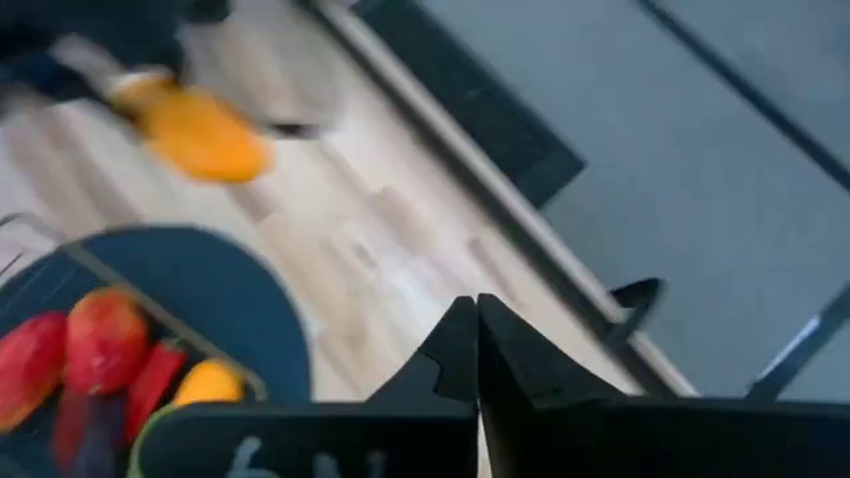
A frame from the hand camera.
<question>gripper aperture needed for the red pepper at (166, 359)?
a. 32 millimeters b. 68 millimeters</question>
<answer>a</answer>
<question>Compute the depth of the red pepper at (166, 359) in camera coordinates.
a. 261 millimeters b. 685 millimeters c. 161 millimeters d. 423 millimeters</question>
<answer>d</answer>
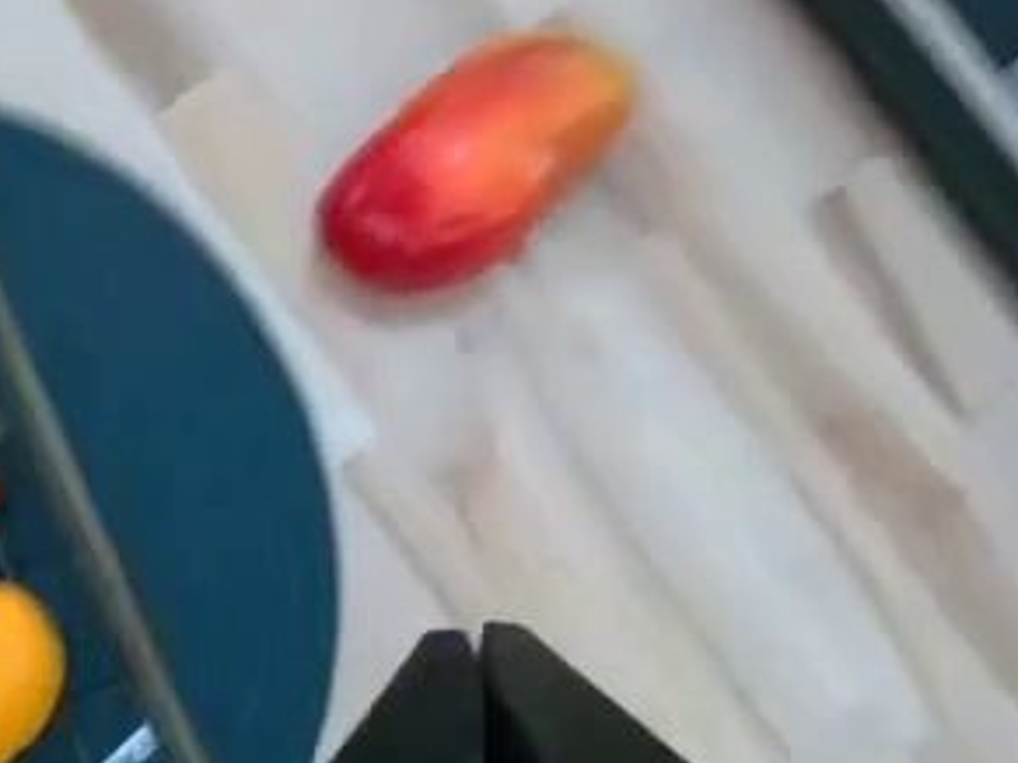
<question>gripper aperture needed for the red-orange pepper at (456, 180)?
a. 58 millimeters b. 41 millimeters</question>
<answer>a</answer>
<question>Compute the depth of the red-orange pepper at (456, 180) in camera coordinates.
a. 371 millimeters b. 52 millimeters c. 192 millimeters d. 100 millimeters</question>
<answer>a</answer>
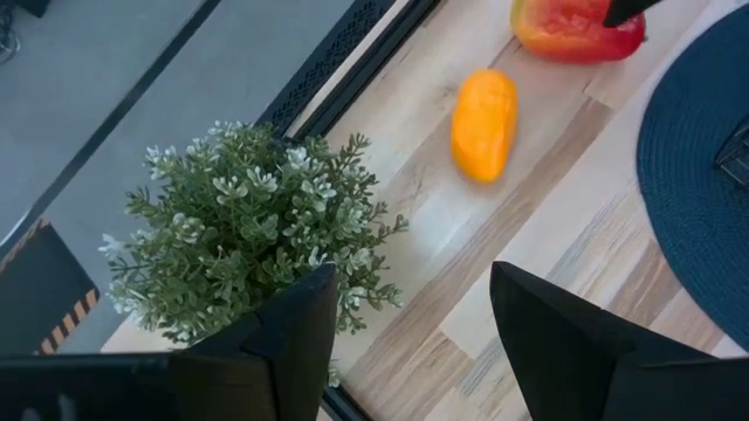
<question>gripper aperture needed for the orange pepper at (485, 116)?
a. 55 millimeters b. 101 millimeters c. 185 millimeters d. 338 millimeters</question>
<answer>a</answer>
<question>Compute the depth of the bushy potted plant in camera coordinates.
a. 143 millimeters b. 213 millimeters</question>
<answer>b</answer>
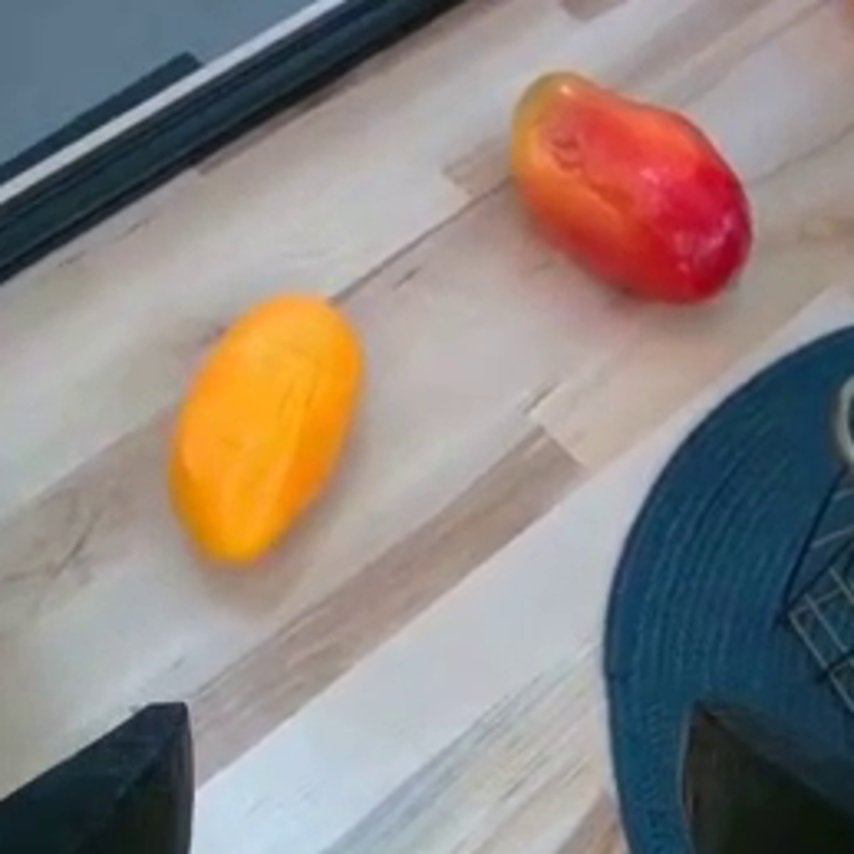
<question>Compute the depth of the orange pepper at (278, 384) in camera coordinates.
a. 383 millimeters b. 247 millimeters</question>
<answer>a</answer>
